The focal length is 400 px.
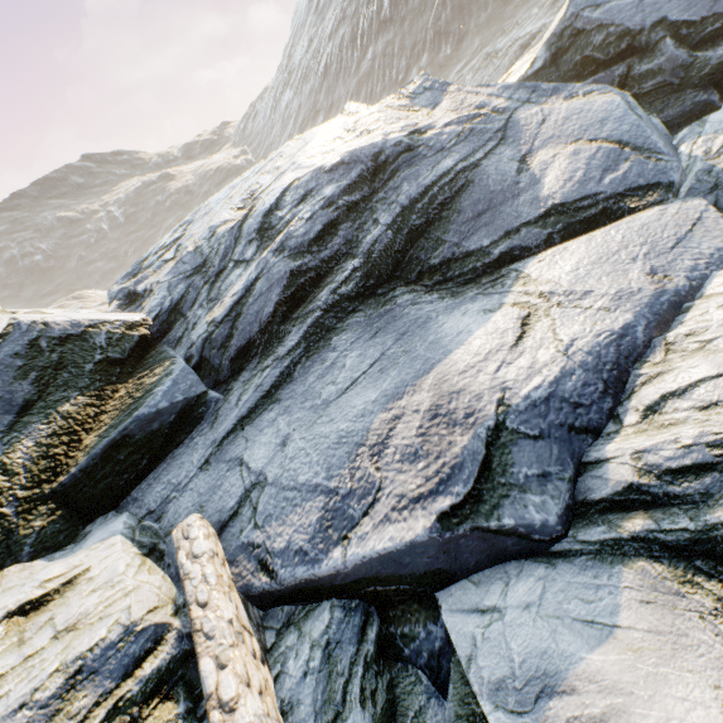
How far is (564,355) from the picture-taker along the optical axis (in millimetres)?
5667

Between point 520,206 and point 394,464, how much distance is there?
667cm

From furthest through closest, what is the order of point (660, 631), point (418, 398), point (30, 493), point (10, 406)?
point (10, 406)
point (30, 493)
point (418, 398)
point (660, 631)

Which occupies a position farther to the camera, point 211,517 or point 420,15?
point 420,15

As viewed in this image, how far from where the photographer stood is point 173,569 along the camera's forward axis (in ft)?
20.9

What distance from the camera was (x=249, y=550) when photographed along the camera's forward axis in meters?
5.91

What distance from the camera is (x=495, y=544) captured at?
4.91 meters

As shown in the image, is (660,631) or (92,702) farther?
(92,702)

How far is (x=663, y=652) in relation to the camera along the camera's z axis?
3.58 meters

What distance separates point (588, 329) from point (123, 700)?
7.07 m

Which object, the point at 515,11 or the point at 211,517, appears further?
the point at 515,11

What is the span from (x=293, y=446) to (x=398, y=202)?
20.6 feet

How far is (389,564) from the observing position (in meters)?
5.00

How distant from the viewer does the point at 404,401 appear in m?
6.29

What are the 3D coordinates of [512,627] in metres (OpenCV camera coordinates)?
(1.63, 2.85, 4.40)

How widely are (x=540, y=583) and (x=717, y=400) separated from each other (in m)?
2.77

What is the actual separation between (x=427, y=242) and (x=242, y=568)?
756 cm

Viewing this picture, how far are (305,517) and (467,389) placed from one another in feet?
9.66

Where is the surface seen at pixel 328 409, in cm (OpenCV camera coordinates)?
(-57, 83, 710)

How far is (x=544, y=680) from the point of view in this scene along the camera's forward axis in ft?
12.7

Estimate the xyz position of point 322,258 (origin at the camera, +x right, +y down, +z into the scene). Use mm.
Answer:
(-909, -2422, 9355)

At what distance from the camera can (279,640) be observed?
17.5ft

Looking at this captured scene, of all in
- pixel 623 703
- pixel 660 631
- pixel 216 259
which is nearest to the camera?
pixel 623 703
